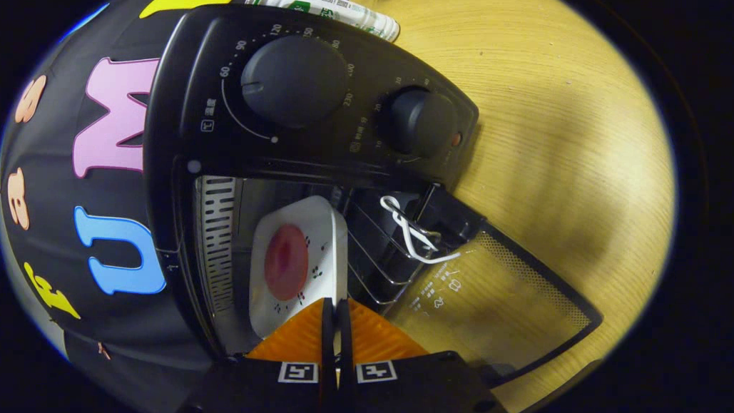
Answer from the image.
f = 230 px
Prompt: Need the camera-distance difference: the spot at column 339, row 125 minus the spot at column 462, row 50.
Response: -6.3 centimeters.

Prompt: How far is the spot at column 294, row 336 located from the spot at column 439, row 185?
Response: The distance is about 12.8 centimeters.

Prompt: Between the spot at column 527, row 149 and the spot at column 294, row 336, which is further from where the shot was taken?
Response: The spot at column 527, row 149 is more distant.

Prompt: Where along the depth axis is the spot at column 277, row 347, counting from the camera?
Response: Around 8.1 centimeters.

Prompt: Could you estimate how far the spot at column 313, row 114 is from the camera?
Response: Roughly 7.1 centimeters.

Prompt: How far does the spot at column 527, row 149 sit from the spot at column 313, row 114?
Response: The distance is about 13.4 centimeters.

